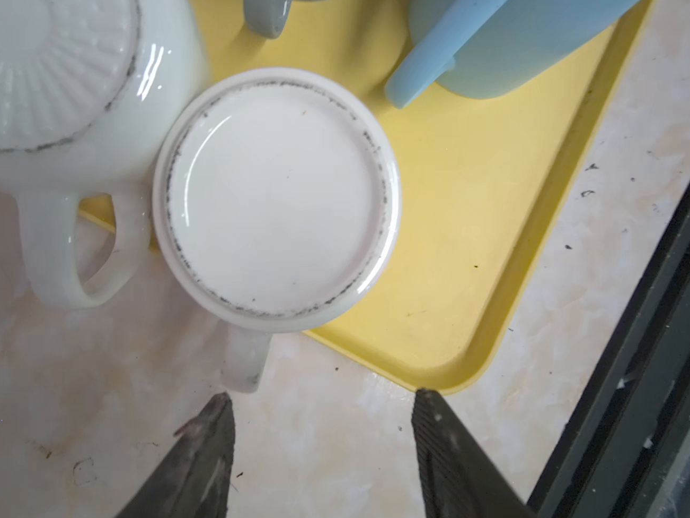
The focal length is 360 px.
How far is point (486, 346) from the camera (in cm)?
19.0
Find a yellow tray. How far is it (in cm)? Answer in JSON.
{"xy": [495, 242], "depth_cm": 19.9}
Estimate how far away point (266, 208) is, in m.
0.114
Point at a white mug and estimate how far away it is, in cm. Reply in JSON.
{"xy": [275, 197], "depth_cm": 11.4}
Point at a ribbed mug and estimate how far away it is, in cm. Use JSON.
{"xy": [7, 26], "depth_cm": 10.2}
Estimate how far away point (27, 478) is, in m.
0.188
